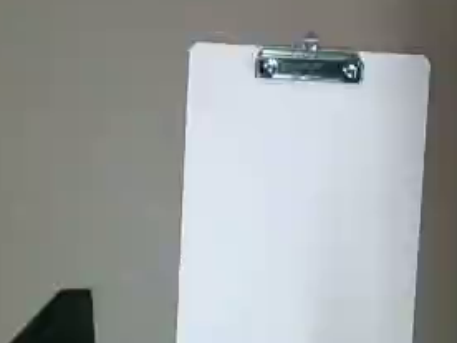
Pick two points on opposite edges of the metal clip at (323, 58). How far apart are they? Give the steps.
Actual span ≈ 9.7 cm
Opposite edges: (257, 55), (361, 61)
Span in the image = sqrt((361 - 257)^2 + (61 - 55)^2) = 104 px
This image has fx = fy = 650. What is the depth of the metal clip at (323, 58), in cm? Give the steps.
Depth = focal length * actual span / span in the image = 650 * 9.7 / 104 = 60.6 cm
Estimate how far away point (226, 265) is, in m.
0.605
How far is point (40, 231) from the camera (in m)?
0.604
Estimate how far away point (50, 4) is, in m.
0.599
